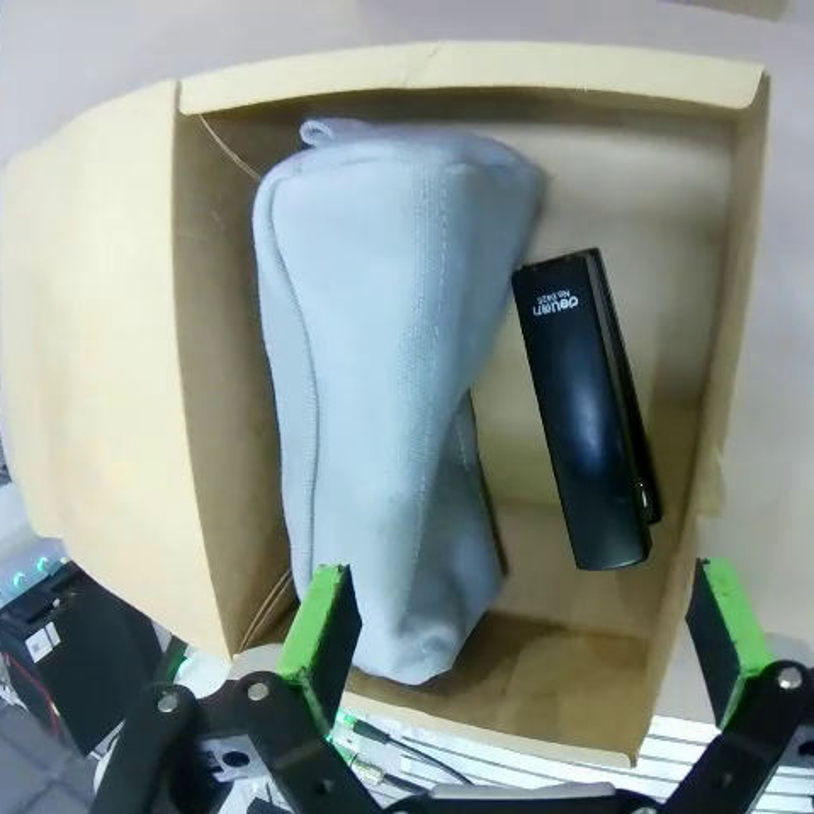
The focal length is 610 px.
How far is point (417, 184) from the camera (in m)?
0.16
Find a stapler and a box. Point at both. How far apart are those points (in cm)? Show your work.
Stapler: pixel (587, 417), depth ≈ 22.4 cm
Box: pixel (461, 70), depth ≈ 13.9 cm
Gap in the image plane ≈ 9.8 cm
Depth gap = 22.4 - 13.9 = 8.5 cm
Total distance = √(gap in the image plane² + depth gap²) = √(9.8² + 8.5²) = 13.0 cm
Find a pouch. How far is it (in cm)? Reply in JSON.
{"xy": [383, 376], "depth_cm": 18.2}
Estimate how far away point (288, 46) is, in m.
0.24
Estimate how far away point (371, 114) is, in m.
0.19
